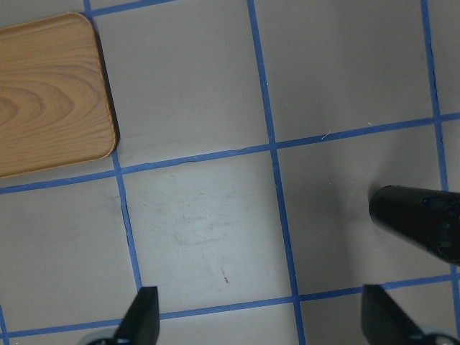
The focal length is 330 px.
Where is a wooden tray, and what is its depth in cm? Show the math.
Position in the image: (56, 120)
Edge pixels: (32, 22), (60, 165)
Apparent span = sqrt((60 - 32)**2 + (165 - 22)**2) = 146 px
Actual span ~ 21.9 cm
Distance from the camera = focal length * actual span / apparent span = 330 * 21.9 / 146 = 49.5 cm
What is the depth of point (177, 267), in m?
0.521
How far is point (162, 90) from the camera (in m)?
0.500
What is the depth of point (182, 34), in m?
0.492
